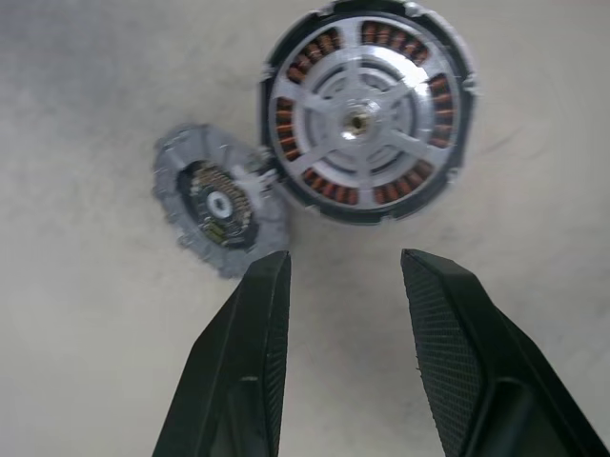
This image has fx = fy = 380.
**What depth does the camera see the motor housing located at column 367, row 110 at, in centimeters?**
14.9

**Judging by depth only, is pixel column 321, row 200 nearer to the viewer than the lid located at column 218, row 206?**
Yep.

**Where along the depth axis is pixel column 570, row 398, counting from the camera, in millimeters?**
60

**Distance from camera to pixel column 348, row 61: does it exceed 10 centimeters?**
Yep.

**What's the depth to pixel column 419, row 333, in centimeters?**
9.4

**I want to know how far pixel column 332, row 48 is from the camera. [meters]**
0.145

